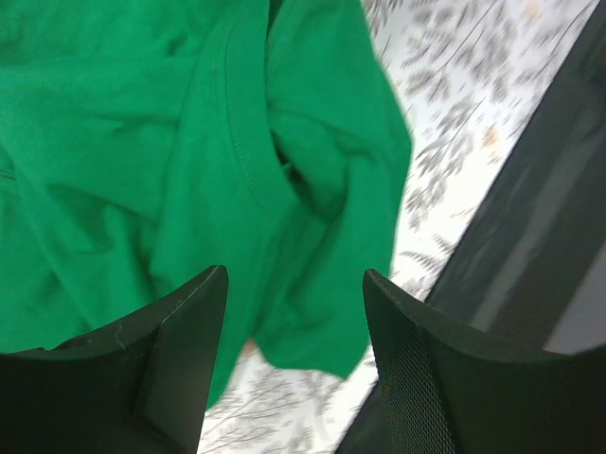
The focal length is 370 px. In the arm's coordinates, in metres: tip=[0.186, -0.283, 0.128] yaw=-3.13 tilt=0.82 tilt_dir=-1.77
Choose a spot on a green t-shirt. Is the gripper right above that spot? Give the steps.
Green t-shirt: pixel (186, 136)
Going straight down, the gripper lands at: (268, 253)
Offset right in the image ≈ -0.044 m
Offset up in the image ≈ 0.063 m
Image right, in the arm's axes = (cos(yaw), sin(yaw)) = (cos(-3.13), sin(-3.13)) = (-1.000, -0.012)
Image up, in the arm's axes = (-sin(yaw), cos(yaw)) = (0.012, -1.000)
Move = offset right × image right + offset up × image up = -0.044 × (-1.000, -0.012) + 0.063 × (0.012, -1.000) = (0.045, -0.062) m
Goal = tip + move = (0.186, -0.283) + (0.045, -0.062) = (0.231, -0.345) m
Length of the move = √(0.045² + (-0.062)²) = 0.077 m
Lined up (within 0.02 m)? 0.077 ≥ 0.02, so no
